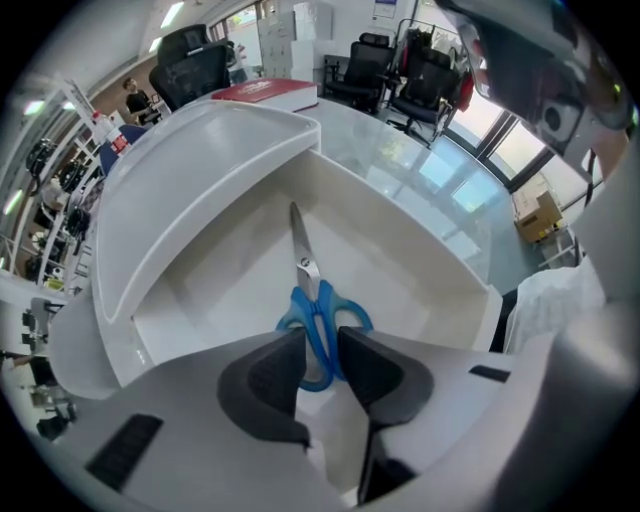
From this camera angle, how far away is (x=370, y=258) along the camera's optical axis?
127mm

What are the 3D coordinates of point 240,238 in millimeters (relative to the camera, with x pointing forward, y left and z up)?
(127, 71, 15)

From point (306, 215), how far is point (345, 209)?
3.8 cm

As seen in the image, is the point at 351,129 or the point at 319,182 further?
the point at 351,129

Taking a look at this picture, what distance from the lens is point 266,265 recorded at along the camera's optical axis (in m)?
0.119

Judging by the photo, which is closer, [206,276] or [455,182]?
[206,276]

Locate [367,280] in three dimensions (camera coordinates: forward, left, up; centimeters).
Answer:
(12.2, -3.9, -2.0)

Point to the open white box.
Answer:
(201,140)

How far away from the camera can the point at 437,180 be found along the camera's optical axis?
19.7 centimetres

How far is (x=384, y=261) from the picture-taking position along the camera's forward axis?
0.126 metres

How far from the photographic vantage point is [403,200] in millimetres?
176

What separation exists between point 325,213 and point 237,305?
0.107 metres

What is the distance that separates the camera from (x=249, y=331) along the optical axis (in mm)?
102

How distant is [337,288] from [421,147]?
325 mm

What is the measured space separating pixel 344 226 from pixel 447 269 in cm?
8.7

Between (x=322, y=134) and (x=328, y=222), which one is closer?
(x=328, y=222)

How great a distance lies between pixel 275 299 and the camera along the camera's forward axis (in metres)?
0.111

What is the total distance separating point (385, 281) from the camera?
0.122 metres
